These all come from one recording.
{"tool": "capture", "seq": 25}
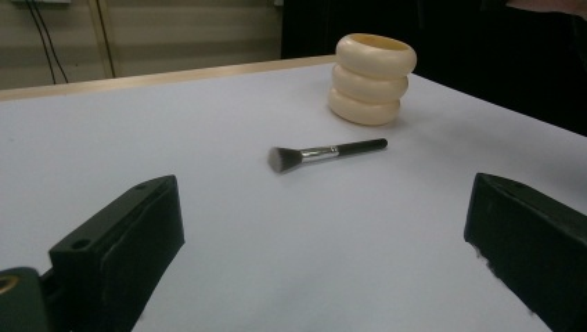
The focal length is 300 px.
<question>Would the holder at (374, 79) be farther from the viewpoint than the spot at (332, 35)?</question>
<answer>nope</answer>
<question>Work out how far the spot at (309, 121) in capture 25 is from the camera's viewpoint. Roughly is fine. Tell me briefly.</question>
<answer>It's 39cm away.</answer>
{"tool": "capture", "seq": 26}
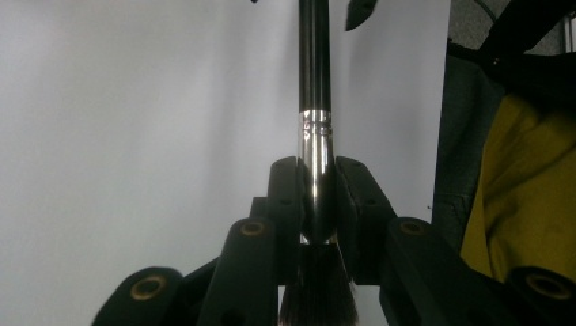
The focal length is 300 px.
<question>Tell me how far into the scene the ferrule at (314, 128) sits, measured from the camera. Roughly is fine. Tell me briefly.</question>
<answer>9cm.</answer>
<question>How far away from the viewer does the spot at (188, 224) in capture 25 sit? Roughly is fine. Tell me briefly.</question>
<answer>Approximately 23cm.</answer>
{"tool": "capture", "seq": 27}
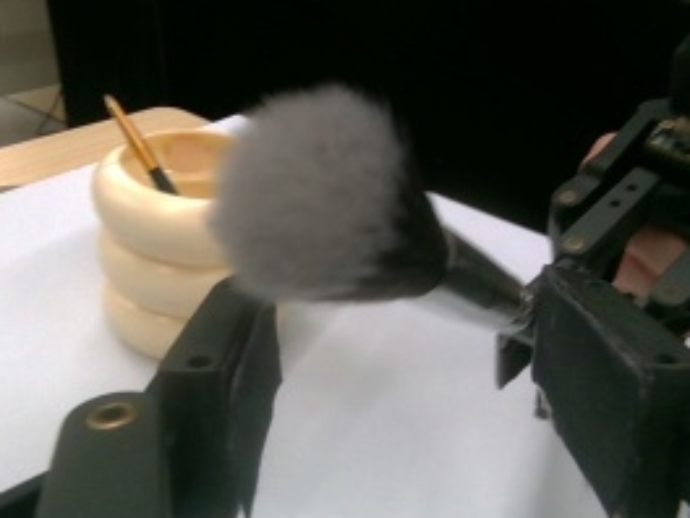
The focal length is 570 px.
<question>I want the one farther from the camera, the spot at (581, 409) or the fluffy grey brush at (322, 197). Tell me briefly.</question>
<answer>The spot at (581, 409).</answer>
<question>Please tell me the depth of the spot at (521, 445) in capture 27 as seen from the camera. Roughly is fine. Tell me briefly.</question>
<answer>The spot at (521, 445) in capture 27 sits about 30cm away.</answer>
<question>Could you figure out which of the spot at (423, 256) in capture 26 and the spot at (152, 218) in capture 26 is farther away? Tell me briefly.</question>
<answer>That's the spot at (152, 218) in capture 26.</answer>
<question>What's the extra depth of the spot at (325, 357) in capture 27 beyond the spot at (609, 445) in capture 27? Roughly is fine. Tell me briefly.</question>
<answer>Approximately 26cm.</answer>
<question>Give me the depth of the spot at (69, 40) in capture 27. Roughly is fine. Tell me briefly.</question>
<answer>I'd estimate 126cm.</answer>
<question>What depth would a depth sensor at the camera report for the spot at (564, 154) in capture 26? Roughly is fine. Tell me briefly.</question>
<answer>23cm or so.</answer>
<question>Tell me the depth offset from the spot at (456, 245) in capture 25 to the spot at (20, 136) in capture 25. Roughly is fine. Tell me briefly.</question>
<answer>The spot at (20, 136) in capture 25 sits 4cm further back.</answer>
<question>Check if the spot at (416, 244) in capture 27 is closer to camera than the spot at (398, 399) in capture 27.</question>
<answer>yep</answer>
